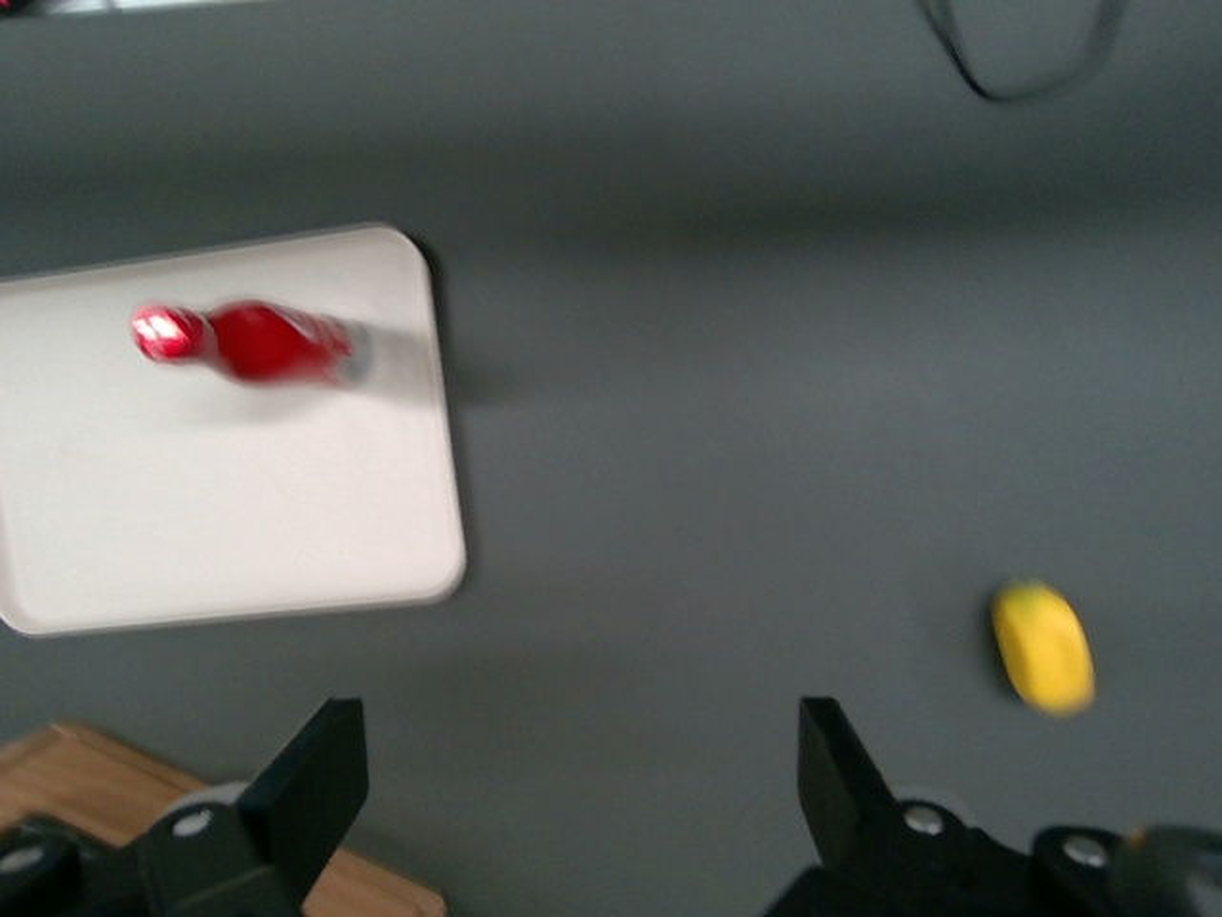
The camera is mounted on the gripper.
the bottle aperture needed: 1.8 inches.
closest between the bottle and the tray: The bottle.
